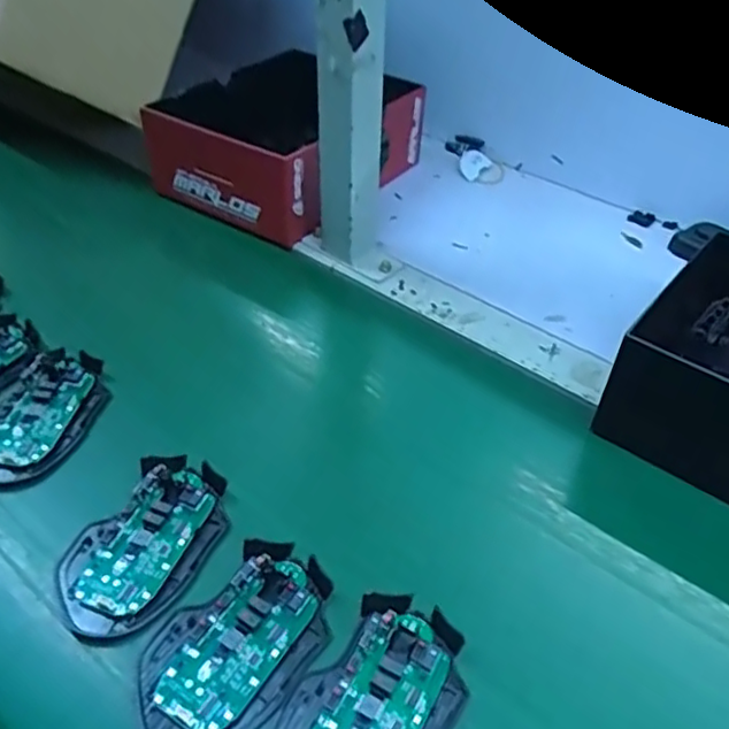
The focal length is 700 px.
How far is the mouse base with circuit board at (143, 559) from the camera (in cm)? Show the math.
Edge pixels: (211, 467), (71, 632)
Real span ≈ 12.6 cm
Span in pixels = √((211 − 71)² + (632 − 467)²) = 216 px
Distance = focal length × real span / span in pixels = 700 × 12.6 / 216 = 40.8 cm
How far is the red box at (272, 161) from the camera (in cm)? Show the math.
Edge pixels: (156, 189), (424, 87)
Real span ≈ 29.4 cm
Span in pixels = √((424 − 156)² + (189 − 87)²) = 287 px
Distance = focal length × real span / span in pixels = 700 × 29.4 / 287 = 71.7 cm
